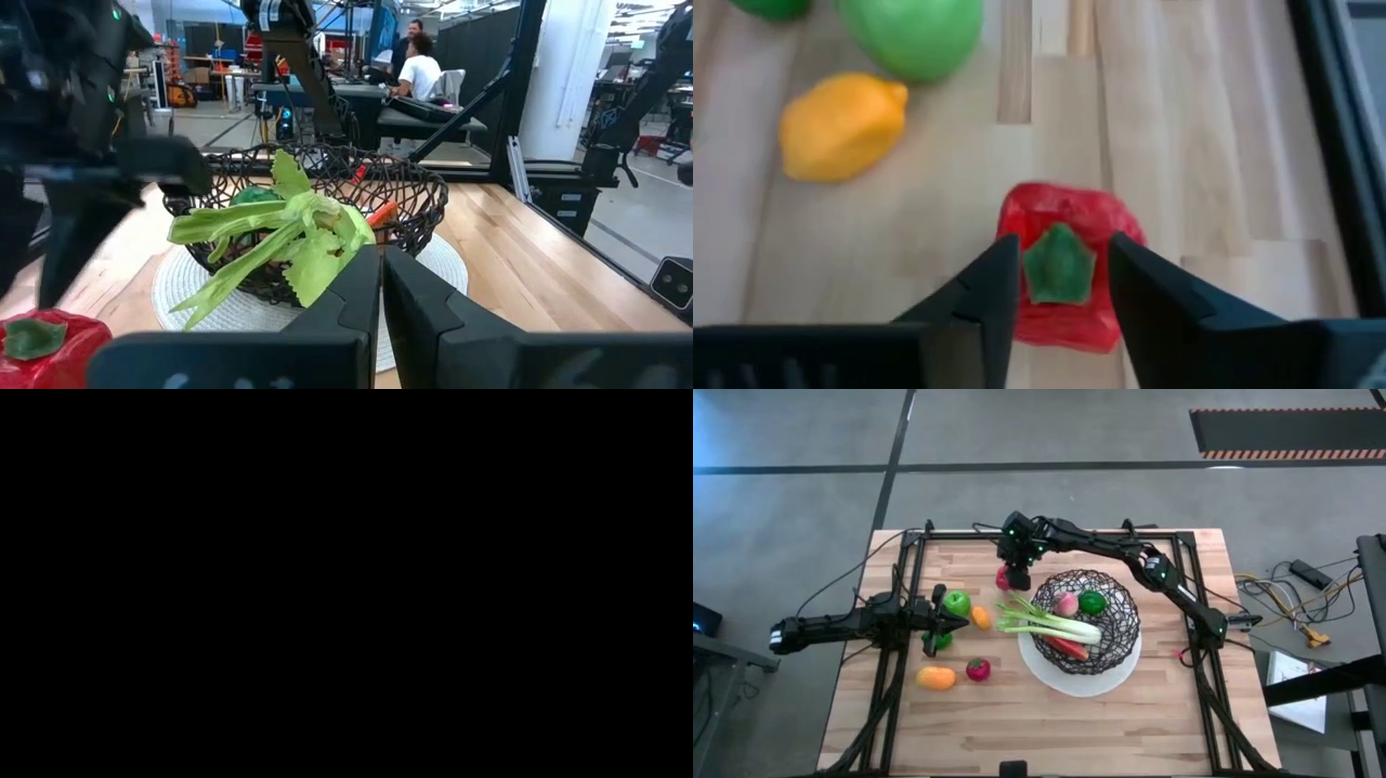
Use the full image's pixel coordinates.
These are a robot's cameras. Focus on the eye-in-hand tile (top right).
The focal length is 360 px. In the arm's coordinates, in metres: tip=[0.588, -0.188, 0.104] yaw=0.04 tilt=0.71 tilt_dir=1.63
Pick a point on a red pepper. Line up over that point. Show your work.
Red pepper: pixel (1067, 327)
Where the gripper would land: (1069, 258)
Gap right in the picture ≈ -0.001 m
Gap up in the picture ≈ -0.021 m
Picture right, in the arm's axes = (cos(yaw), sin(yaw)) = (cos(0.04), sin(0.04)) = (0.999, 0.040)
Picture up, in the arm's axes = (-sin(yaw), cos(yaw)) = (-0.040, 0.999)
Move = gap right × picture right + gap up × picture up = -0.001 × (0.999, 0.040) + (-0.021) × (-0.040, 0.999) = (0.000, -0.021) m
Target = tip + move = (0.588, -0.188) + (0.000, -0.021) = (0.588, -0.209) m
Distance to move = √(0.000² + (-0.021)²) = 0.021 m
Already lined up (within 0.02 m)? 0.021 ≥ 0.02, so no
